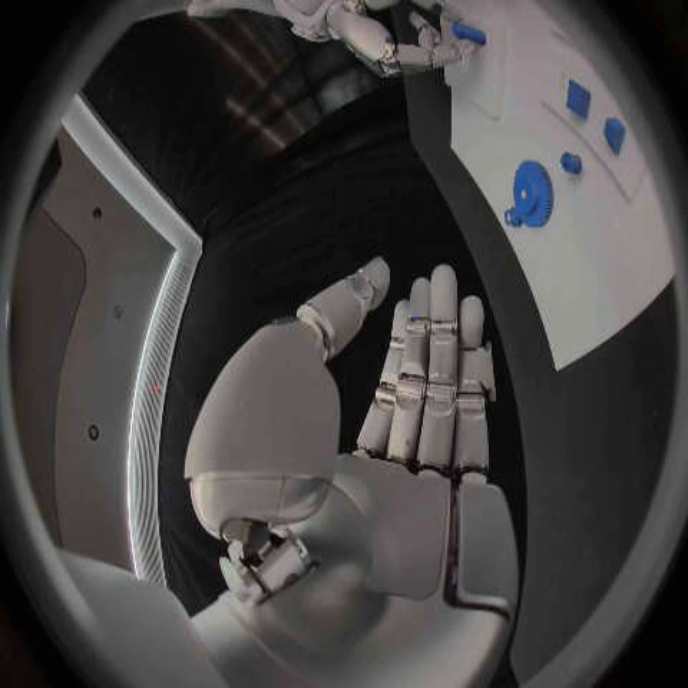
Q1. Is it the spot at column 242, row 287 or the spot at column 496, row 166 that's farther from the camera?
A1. the spot at column 242, row 287

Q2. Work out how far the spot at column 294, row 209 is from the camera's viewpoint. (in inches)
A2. roughly 36.1in

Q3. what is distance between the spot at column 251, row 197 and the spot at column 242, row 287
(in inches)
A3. roughly 24.7in

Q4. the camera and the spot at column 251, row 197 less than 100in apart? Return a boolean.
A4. true

